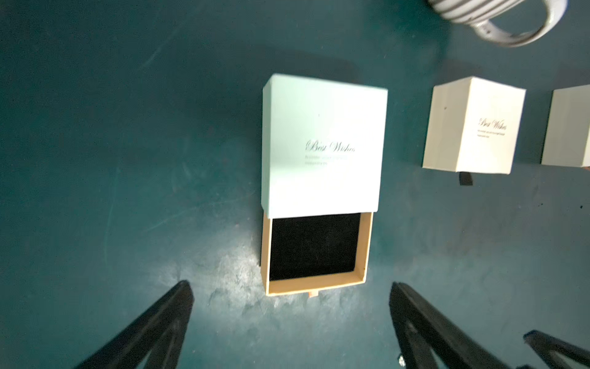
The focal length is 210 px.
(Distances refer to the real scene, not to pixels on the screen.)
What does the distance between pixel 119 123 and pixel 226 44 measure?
0.09 meters

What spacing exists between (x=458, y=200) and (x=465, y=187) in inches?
0.69

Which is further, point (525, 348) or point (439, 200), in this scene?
point (525, 348)

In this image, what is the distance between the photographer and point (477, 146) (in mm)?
191

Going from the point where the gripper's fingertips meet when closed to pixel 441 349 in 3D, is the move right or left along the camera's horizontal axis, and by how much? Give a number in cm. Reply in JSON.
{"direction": "right", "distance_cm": 4.7}

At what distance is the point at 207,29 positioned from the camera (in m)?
0.15

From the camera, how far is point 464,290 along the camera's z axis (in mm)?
272

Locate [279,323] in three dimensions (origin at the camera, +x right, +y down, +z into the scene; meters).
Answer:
(-0.013, 0.130, 0.199)

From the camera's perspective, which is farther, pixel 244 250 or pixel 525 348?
pixel 525 348

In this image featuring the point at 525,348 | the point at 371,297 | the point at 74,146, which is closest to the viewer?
the point at 74,146

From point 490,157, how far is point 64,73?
34.3cm

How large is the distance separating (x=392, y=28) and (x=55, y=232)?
0.30 metres

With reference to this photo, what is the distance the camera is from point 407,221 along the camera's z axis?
0.746 feet

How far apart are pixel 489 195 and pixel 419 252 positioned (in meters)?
0.12

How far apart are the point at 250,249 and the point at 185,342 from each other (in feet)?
0.30

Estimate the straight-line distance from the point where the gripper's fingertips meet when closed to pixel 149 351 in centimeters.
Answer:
5.5

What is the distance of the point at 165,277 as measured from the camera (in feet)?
0.54

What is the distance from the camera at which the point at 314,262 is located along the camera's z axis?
0.582ft

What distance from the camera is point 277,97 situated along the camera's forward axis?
0.441 ft

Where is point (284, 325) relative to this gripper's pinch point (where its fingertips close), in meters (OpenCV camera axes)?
(-0.009, 0.082, 0.105)

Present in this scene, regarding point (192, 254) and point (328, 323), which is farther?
point (328, 323)

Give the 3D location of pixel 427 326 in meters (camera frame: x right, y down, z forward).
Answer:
(0.047, 0.048, 0.072)

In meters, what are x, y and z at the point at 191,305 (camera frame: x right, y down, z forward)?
(-0.048, 0.055, 0.097)

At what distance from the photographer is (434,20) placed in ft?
0.66

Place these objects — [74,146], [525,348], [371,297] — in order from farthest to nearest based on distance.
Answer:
[525,348] → [371,297] → [74,146]

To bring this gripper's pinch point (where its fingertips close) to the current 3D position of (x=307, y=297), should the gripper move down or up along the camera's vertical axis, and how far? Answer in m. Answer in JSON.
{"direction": "down", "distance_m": 0.058}

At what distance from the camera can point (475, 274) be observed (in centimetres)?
27.5
